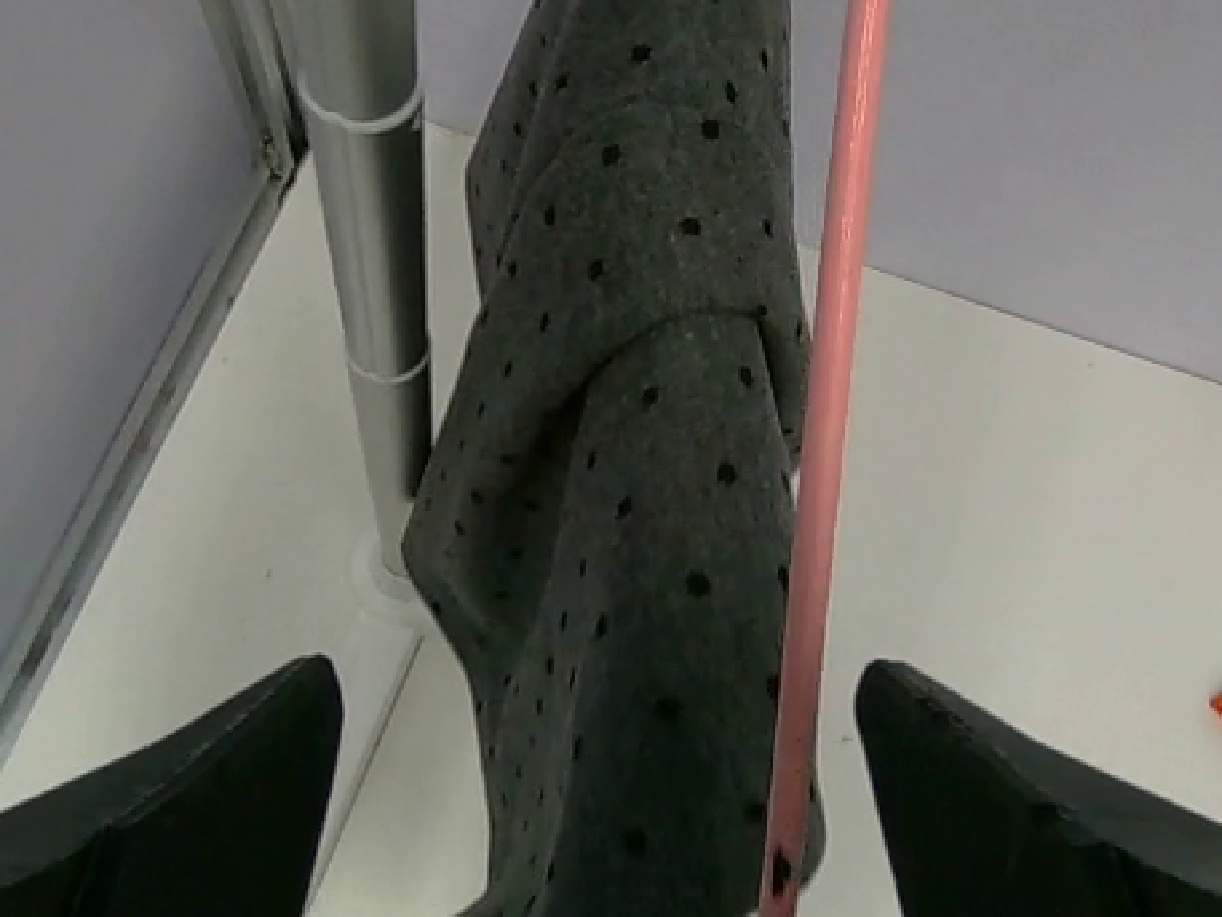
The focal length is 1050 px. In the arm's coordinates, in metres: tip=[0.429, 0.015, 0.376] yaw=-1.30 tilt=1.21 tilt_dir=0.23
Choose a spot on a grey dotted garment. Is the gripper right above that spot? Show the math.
Grey dotted garment: at (597, 549)
Going straight down, the gripper lands at: (589, 724)
Offset right in the picture ≈ 0.001 m
Offset up in the picture ≈ 0.034 m
Picture right, in the arm's axes = (cos(yaw), sin(yaw)) = (cos(-1.30), sin(-1.30)) = (0.267, -0.964)
Picture up, in the arm's axes = (-sin(yaw), cos(yaw)) = (0.964, 0.267)
Move = offset right × picture right + offset up × picture up = 0.001 × (0.267, -0.964) + 0.034 × (0.964, 0.267) = (0.033, 0.008) m
Goal = tip + move = (0.429, 0.015) + (0.033, 0.008) = (0.462, 0.023) m
Distance to move = √(0.033² + 0.008²) = 0.034 m
Lined up (within 0.02 m)? 0.034 ≥ 0.02, so no
